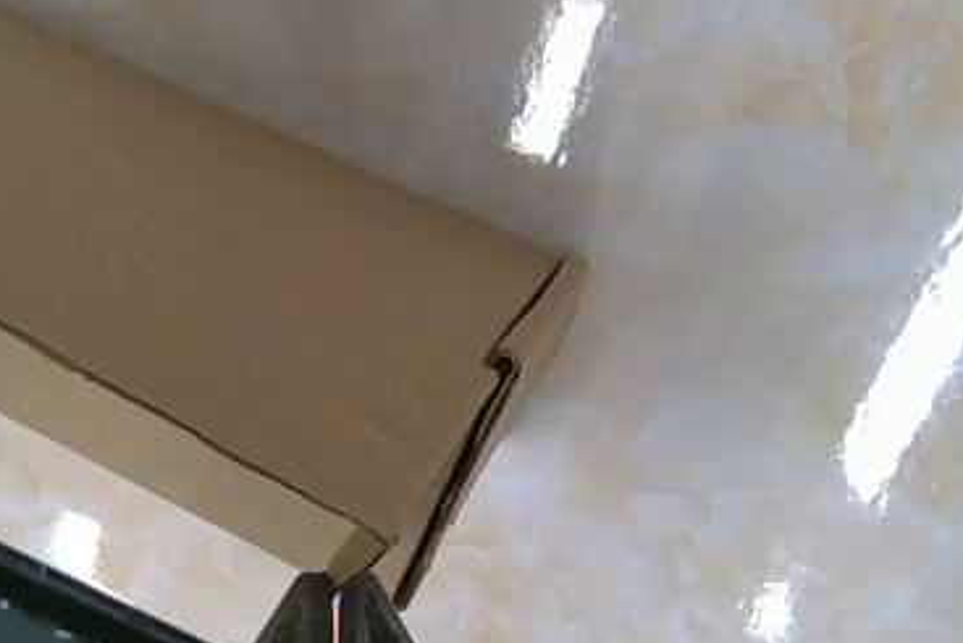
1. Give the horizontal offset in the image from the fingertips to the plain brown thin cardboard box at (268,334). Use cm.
1.0 cm left
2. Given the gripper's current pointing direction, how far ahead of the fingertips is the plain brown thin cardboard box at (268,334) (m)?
0.032 m
